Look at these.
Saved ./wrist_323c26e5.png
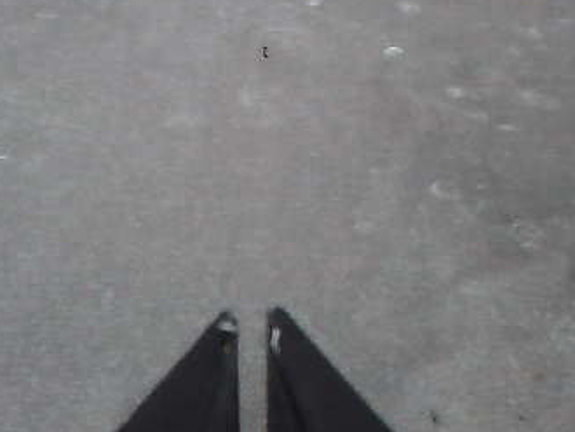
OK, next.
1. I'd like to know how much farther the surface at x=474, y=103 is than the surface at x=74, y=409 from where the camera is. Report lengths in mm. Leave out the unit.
173
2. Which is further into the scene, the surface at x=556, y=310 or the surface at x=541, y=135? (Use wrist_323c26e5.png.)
surface at x=541, y=135
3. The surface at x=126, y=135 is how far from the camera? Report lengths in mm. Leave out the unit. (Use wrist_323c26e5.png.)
381
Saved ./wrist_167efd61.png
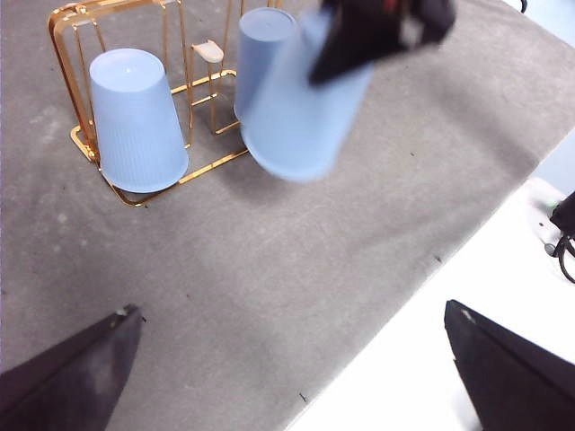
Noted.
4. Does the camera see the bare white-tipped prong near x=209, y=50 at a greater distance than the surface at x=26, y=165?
no
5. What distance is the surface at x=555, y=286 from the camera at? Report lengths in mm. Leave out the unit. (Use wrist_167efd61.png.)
485
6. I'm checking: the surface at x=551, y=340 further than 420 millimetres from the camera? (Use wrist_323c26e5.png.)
no
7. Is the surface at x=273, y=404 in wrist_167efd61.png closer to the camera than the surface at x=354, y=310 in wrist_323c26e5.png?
no
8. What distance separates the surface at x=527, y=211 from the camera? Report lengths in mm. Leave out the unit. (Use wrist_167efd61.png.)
543
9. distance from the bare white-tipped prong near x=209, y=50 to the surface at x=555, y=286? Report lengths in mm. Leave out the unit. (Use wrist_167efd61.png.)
465
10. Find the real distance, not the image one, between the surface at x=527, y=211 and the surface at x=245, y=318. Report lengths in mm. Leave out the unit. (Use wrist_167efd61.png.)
400
